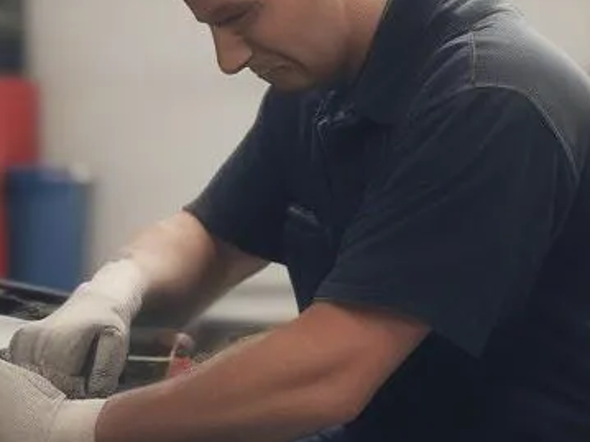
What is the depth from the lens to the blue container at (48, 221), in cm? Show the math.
Edges: (48, 167), (48, 290)
Physical size parallel to the image plane ~ 38.6 cm
Apparent size = 290 - 167 = 123 px
Focal length ~ 1710 px
Distance = focal length * physical size / apparent size = 1710 * 38.6 / 123 = 536.6 cm
